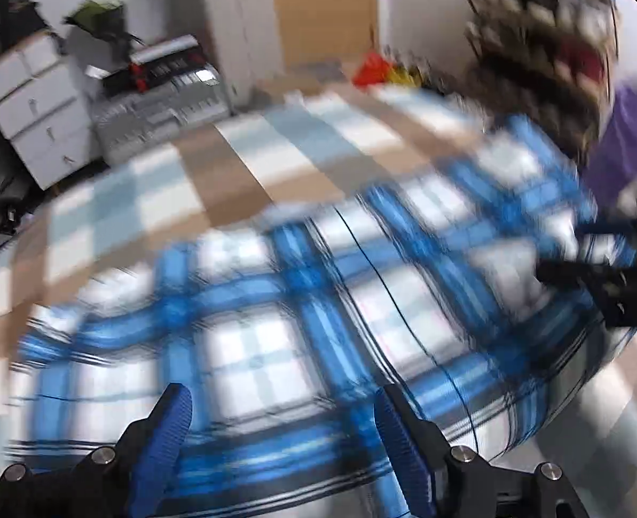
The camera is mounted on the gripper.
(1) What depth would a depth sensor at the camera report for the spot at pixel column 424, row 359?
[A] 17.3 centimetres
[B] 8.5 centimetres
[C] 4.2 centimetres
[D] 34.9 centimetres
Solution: A
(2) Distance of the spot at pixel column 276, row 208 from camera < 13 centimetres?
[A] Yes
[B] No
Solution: B
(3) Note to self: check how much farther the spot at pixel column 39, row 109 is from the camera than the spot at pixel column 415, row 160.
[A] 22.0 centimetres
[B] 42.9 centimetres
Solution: B
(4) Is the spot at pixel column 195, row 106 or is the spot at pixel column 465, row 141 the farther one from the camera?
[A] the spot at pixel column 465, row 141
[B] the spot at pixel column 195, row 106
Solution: B
